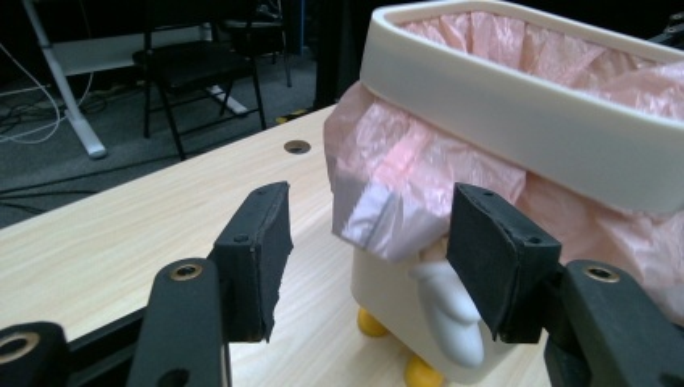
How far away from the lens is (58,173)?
1.502m

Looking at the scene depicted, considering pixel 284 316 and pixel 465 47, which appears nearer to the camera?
pixel 465 47

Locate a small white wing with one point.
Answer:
(452,315)

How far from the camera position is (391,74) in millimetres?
173

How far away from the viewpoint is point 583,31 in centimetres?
24.8

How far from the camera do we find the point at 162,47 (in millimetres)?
1571

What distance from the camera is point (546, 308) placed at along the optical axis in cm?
7.2

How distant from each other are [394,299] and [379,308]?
0.085 feet

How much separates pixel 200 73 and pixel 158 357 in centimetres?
153.8

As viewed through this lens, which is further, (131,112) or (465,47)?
(131,112)

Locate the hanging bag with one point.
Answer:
(371, 218)

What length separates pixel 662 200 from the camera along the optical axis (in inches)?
5.14

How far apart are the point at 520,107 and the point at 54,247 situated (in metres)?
0.527

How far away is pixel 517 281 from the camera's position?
73 mm

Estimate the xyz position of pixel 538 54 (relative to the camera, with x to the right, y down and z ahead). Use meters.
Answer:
(0.150, -0.107, 0.266)

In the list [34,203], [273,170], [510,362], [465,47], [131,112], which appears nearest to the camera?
[465,47]

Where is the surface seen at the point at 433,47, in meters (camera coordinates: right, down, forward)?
(0.041, -0.065, 0.155)

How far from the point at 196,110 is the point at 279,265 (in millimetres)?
2139

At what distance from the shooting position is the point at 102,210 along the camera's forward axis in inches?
19.17
